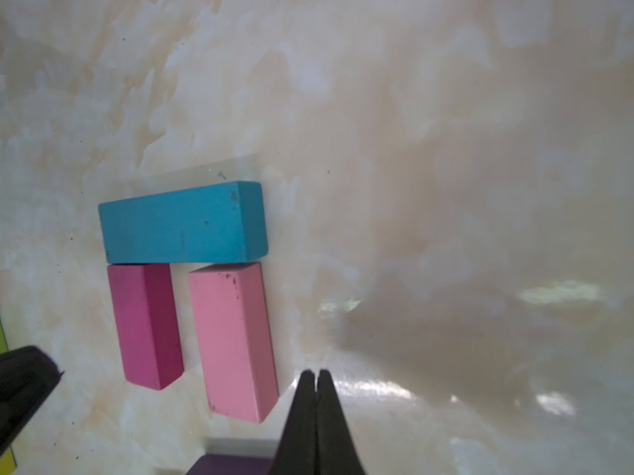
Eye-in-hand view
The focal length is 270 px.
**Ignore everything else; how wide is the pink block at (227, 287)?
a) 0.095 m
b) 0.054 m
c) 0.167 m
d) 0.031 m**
d)

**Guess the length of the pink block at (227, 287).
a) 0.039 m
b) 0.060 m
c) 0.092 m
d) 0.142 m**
b)

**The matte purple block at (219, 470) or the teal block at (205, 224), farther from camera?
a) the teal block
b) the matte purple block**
b)

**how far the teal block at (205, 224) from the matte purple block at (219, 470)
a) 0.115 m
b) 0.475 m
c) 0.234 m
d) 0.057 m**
a)

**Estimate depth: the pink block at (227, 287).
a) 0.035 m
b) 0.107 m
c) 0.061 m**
b)

